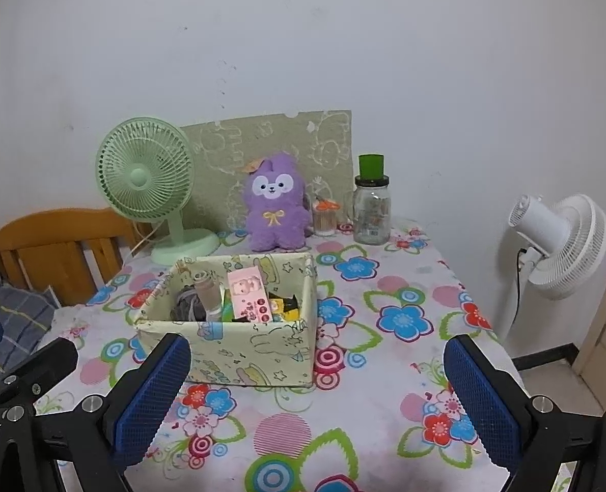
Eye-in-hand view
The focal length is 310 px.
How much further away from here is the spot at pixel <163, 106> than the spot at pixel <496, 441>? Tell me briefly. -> Something like 62.5 cm.
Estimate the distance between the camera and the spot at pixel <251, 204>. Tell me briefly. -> About 68.4 cm.
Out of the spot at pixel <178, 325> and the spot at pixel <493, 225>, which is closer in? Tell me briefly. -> Looks like the spot at pixel <178, 325>.
